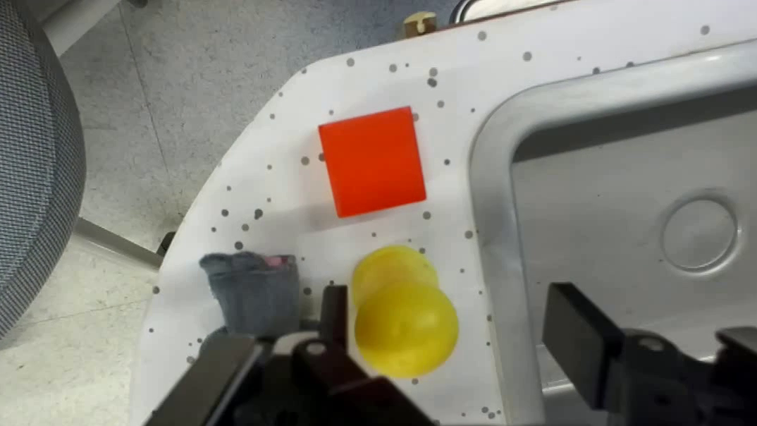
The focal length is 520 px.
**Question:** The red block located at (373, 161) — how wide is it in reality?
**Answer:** About 2.8 cm

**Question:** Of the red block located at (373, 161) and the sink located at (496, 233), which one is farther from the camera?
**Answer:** The sink

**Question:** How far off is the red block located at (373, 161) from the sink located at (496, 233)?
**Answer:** About 5.9 cm

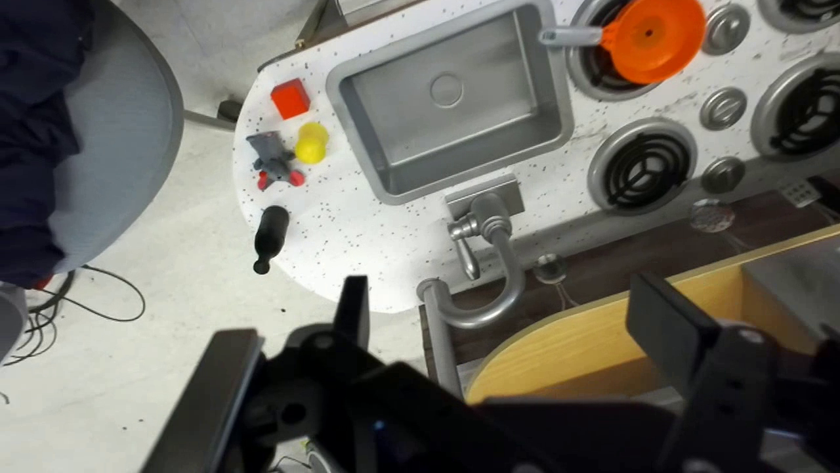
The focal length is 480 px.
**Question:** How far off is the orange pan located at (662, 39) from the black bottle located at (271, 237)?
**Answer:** About 45.9 cm

